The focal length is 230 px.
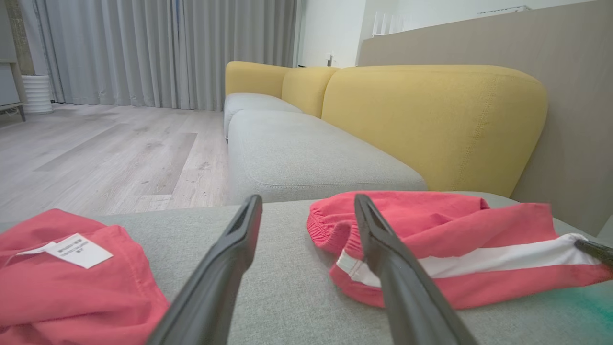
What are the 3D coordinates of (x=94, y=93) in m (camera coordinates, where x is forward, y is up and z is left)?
(2.751, 1.111, 2.607)

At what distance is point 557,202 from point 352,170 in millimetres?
648

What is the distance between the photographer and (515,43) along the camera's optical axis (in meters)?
0.775

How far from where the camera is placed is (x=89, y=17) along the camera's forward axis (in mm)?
2468

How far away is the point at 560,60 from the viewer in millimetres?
656

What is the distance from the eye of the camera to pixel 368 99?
1080 millimetres

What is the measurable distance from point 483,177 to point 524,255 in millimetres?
531

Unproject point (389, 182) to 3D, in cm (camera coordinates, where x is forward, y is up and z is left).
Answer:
(64.0, 0.2, -22.6)

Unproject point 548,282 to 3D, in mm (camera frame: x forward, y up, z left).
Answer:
(232, -104, -253)

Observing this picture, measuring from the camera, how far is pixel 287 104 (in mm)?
1957

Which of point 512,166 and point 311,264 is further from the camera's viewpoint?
point 512,166

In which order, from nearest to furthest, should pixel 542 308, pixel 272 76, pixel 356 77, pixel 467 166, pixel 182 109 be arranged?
pixel 542 308 → pixel 467 166 → pixel 356 77 → pixel 272 76 → pixel 182 109

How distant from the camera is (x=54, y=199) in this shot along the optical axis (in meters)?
0.925

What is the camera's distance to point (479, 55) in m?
0.898

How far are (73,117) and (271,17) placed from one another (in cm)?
251.3

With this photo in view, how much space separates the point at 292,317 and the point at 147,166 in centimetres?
144.8

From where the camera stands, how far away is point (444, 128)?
70.4cm

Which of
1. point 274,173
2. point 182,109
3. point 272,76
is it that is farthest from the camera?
point 182,109

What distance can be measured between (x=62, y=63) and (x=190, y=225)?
376.1cm

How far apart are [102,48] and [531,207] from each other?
3.928 m

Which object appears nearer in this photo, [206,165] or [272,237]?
[272,237]

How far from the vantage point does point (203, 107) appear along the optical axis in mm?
3216

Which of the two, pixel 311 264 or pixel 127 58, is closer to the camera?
pixel 311 264
